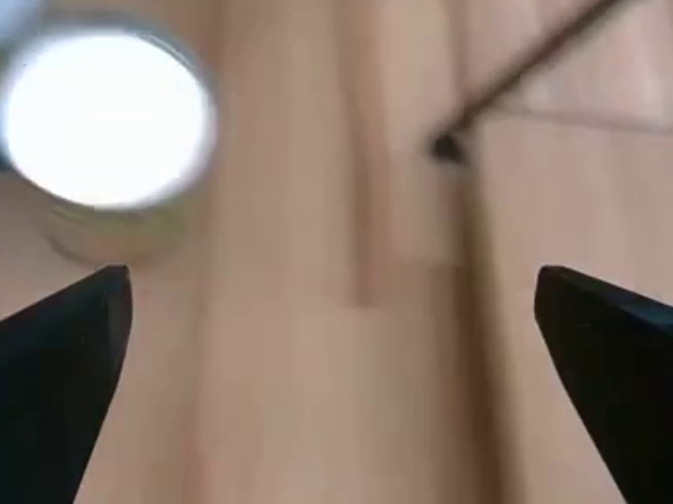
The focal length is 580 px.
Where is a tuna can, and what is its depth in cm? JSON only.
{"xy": [102, 103], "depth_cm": 18.3}
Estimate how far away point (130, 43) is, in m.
0.190
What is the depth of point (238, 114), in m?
0.298
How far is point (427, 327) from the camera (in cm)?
28.7
